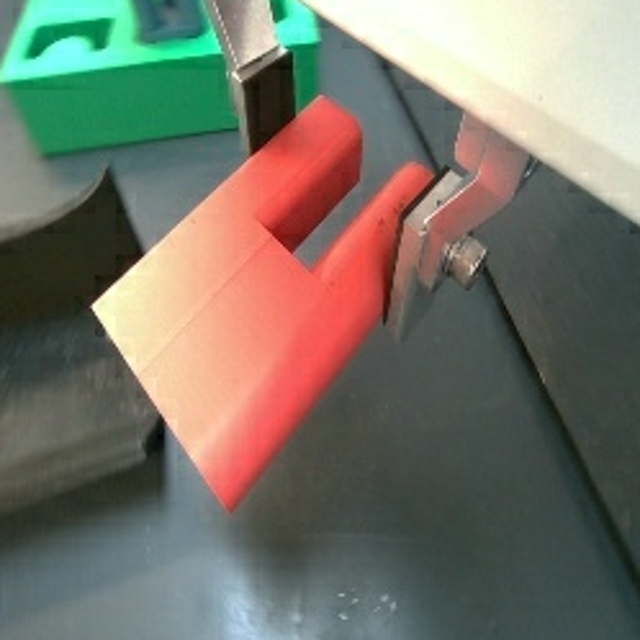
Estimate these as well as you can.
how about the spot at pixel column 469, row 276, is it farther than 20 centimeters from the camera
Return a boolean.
False
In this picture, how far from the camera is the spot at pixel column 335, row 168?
Approximately 15.1 centimeters.
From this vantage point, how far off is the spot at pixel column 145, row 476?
Approximately 20.7 centimeters.
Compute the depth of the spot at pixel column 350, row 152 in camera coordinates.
Approximately 15.4 centimeters.
